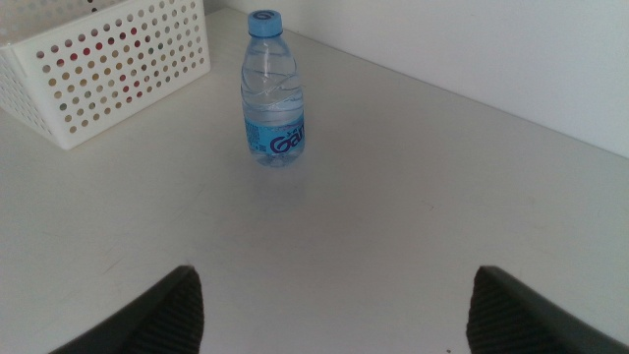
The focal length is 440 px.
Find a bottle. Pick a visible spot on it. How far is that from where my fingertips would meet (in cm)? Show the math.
Where the fingertips would meet: at (339, 295), depth ≈ 11.9 cm
Bottle: at (269, 87), depth ≈ 43.8 cm
Forward = object depth − fingertip depth = 43.8 − 11.9 = 31.9 cm
Right of the fingertips ≈ -5.1 cm
Down from the fingertips ≈ -12.0 cm
Straight-line distance = √(forward² + right² + down²) = √(31.9² + (-5.1)² + (-12.0)²) = 34.5 cm
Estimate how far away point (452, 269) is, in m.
0.405
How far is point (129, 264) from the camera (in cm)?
41.4
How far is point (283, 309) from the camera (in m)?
0.378
